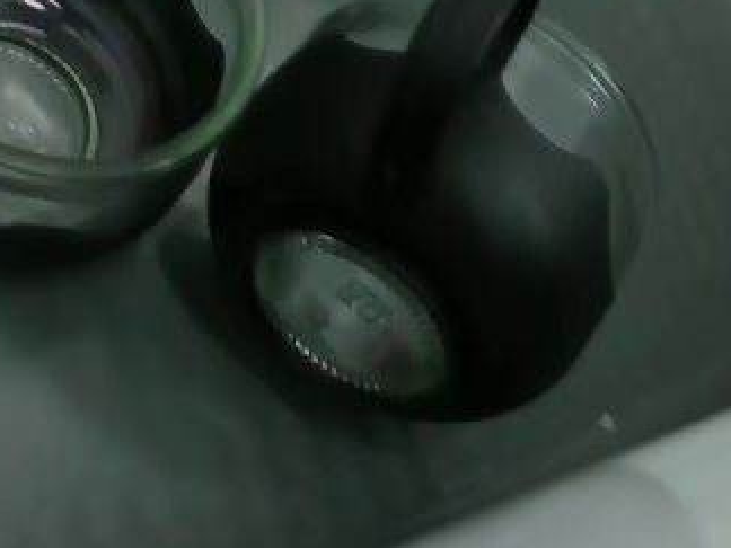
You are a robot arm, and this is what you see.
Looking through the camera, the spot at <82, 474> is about 276 mm away.
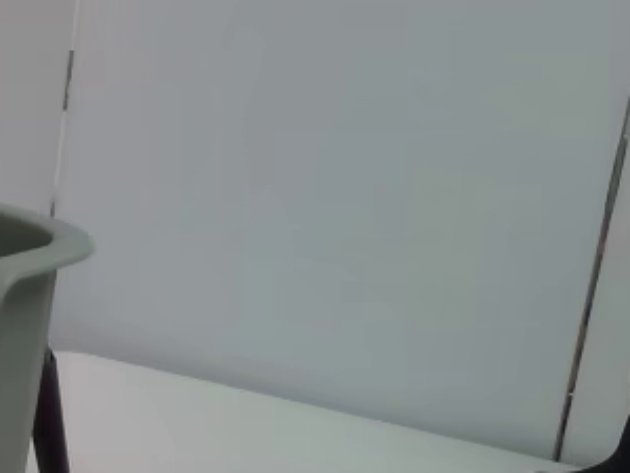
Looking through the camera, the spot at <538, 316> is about 810 mm away.
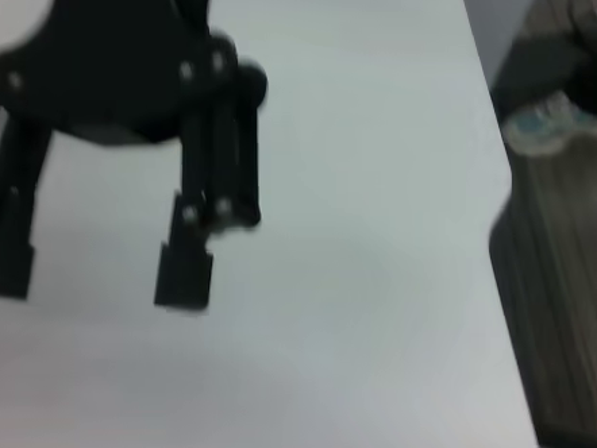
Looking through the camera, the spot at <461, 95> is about 485 mm away.
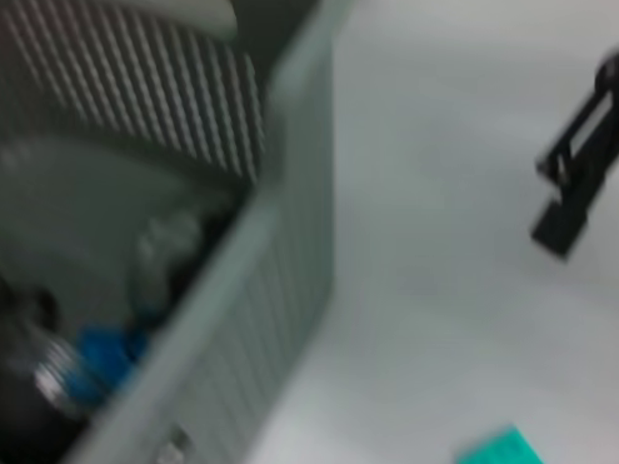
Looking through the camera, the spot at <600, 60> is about 455 mm away.
